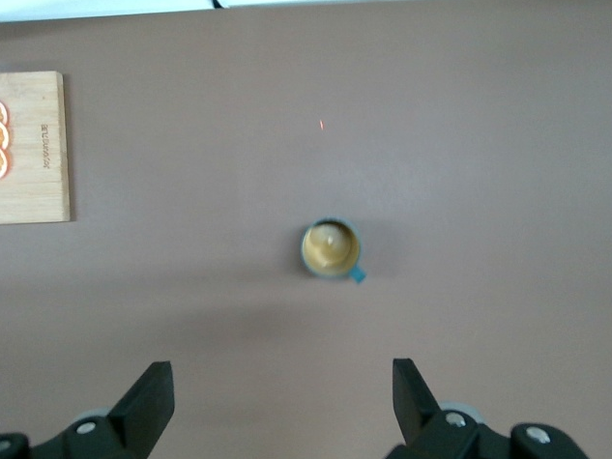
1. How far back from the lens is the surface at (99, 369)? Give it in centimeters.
The camera is 61.4 cm from the surface at (99, 369).
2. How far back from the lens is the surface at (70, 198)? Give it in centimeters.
The camera is 60.5 cm from the surface at (70, 198).
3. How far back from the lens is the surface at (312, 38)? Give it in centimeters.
The camera is 58.5 cm from the surface at (312, 38).
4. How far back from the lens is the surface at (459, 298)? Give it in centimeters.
The camera is 59.0 cm from the surface at (459, 298).
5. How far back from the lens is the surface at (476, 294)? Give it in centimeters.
The camera is 58.9 cm from the surface at (476, 294).
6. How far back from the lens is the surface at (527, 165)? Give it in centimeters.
The camera is 58.0 cm from the surface at (527, 165).
